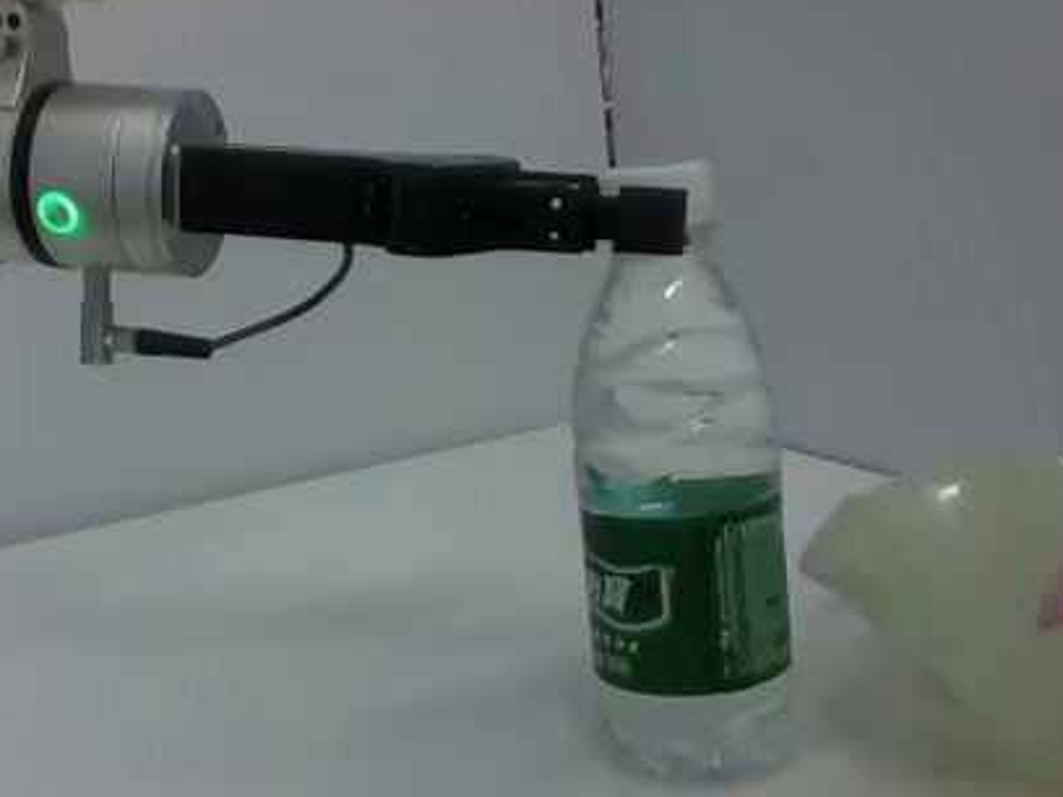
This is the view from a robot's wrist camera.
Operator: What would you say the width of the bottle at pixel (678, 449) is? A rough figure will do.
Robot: Best guess: 6 centimeters.
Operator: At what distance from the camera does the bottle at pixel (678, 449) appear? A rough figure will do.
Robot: I'd say 43 centimeters.
